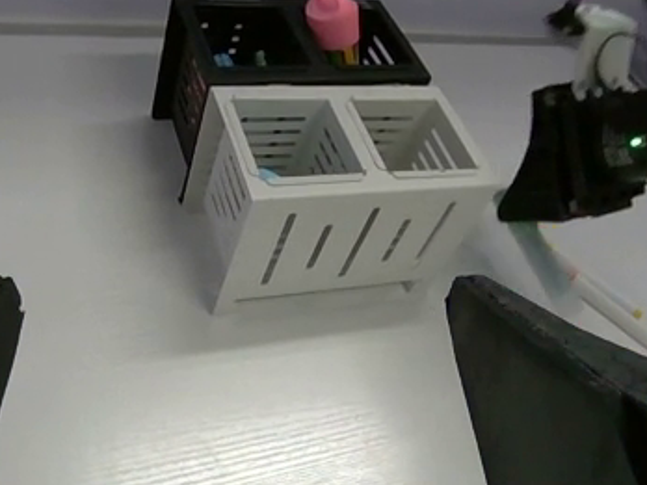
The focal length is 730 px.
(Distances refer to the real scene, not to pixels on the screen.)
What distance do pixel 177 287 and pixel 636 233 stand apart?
1.535 feet

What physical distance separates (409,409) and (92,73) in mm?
408

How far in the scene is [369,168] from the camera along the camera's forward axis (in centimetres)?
48.8

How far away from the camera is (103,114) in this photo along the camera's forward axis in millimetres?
624

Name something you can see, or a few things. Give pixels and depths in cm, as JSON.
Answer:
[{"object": "organizer", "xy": [330, 199], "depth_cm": 46.5}]

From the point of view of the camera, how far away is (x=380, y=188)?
1.567ft

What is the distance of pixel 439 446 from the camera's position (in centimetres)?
52.4

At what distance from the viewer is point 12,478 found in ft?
1.367

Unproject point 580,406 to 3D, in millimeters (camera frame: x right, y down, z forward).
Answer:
(32, 20, 95)

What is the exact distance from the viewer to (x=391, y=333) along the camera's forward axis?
0.573 m

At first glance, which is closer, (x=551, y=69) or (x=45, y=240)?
(x=45, y=240)

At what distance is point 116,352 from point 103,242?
3.70 inches

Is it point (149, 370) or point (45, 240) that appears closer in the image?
point (149, 370)

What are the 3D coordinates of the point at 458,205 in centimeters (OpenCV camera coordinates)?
(9.4, -2.7, 52.4)

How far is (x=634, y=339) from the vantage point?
2.128 feet

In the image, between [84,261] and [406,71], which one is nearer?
[84,261]

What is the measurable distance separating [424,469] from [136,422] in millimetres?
197

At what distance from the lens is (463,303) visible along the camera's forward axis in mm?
147
